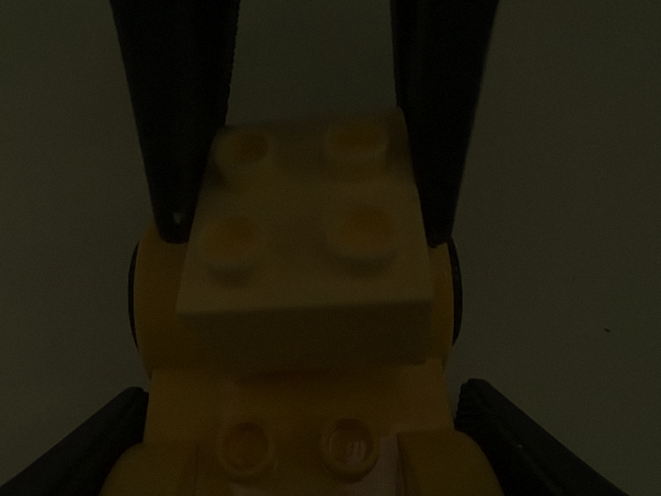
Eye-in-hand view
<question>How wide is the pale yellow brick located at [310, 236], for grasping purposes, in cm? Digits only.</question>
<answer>3.2</answer>
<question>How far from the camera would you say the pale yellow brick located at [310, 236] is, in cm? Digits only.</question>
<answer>6.7</answer>
